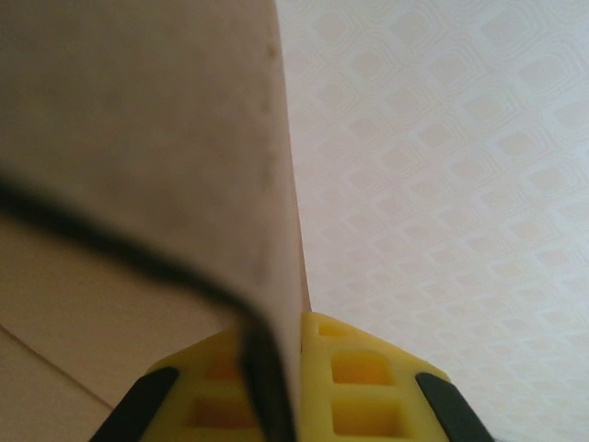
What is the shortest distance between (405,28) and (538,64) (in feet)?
0.36

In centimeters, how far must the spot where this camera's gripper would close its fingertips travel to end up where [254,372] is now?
2.4

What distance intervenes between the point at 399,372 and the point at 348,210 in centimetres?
39.3

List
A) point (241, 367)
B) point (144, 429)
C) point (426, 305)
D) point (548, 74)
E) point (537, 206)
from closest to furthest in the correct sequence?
point (144, 429) < point (241, 367) < point (548, 74) < point (537, 206) < point (426, 305)

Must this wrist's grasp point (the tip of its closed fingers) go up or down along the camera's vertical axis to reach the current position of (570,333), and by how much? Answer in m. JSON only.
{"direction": "down", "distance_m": 0.114}

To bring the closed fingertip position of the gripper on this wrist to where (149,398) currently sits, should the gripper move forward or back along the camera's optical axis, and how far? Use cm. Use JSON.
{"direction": "back", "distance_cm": 3.9}

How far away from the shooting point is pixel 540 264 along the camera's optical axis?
0.40m

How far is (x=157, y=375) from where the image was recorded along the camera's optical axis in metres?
0.06

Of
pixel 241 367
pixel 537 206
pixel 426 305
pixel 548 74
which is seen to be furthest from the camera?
pixel 426 305

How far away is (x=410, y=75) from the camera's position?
325 mm

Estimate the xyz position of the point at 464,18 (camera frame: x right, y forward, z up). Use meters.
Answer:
(0.136, 0.284, 0.160)

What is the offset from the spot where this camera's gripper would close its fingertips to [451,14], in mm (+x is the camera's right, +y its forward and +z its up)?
(126, 190, 194)

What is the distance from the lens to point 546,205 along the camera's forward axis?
1.162 ft

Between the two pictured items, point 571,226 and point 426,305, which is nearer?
point 571,226

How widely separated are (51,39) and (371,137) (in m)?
0.31

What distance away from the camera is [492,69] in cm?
29.8

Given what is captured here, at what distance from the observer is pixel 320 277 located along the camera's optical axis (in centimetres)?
55.6

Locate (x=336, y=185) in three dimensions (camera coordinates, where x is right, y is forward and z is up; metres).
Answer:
(0.052, 0.434, 0.041)

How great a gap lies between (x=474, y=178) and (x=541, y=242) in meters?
0.11

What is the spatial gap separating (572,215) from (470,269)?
12.3cm

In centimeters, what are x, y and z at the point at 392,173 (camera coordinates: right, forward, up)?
(10.9, 39.5, 5.0)

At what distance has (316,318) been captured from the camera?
0.282 ft

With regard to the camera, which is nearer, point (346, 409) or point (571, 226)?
point (346, 409)

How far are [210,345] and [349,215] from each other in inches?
15.54

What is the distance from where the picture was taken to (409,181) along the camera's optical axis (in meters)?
0.39

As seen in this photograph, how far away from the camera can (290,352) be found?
0.237 ft
